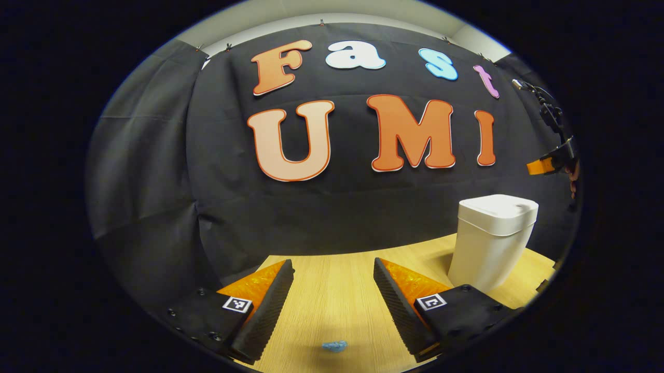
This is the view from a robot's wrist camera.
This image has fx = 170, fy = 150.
(1) What depth does the camera see the surface at [419, 229] at in cm? Answer in JSON.
Solution: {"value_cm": 62.7}
(2) What is the depth value of the surface at [241, 156] in cm? Answer in JSON.
Solution: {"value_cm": 60.0}
(3) Range to the surface at [438, 164] in cm? Answer in JSON.
Solution: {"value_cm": 55.0}
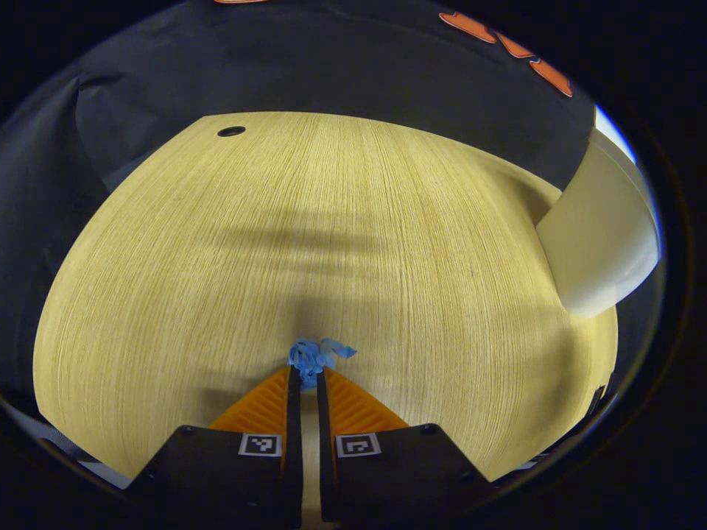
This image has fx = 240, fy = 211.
(4) What depth does the camera see the surface at [261, 270] at in cm? Answer in JSON.
Solution: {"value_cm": 19.4}
(5) What is the depth value of the surface at [159, 277] in cm? Answer in JSON.
Solution: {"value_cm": 16.7}
(6) Range to the surface at [149, 404] in cm? Answer in JSON.
Solution: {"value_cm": 10.3}
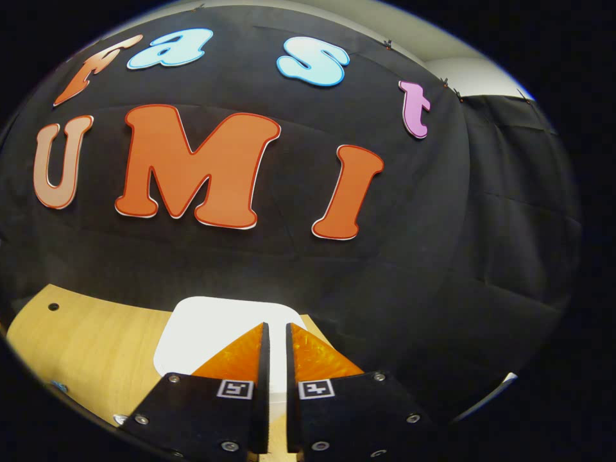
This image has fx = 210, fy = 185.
(7) What depth does the camera see the surface at [127, 362] at in cm? Answer in JSON.
Solution: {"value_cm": 23.2}
(8) What is the depth value of the surface at [376, 128] in cm? Answer in JSON.
Solution: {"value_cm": 50.9}
(9) Range to the surface at [289, 121] in cm? Answer in JSON.
Solution: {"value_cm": 42.2}
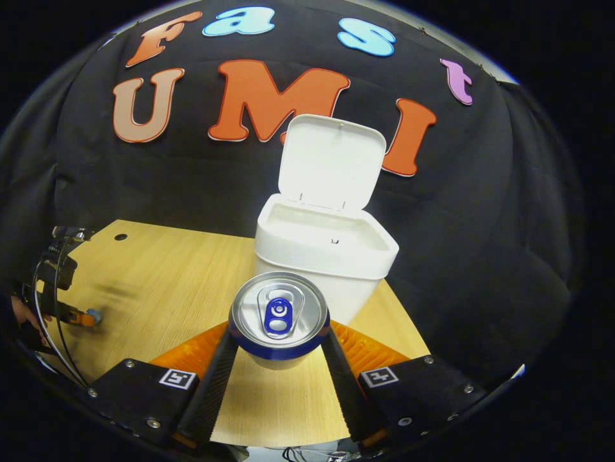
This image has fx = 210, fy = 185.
(10) What depth does the camera see the surface at [416, 127] at in cm? Answer in JSON.
Solution: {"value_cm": 52.0}
(11) What is the depth value of the surface at [159, 206] in cm? Answer in JSON.
Solution: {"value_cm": 60.2}
(12) Range to the surface at [357, 210] in cm? Answer in JSON.
Solution: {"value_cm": 44.3}
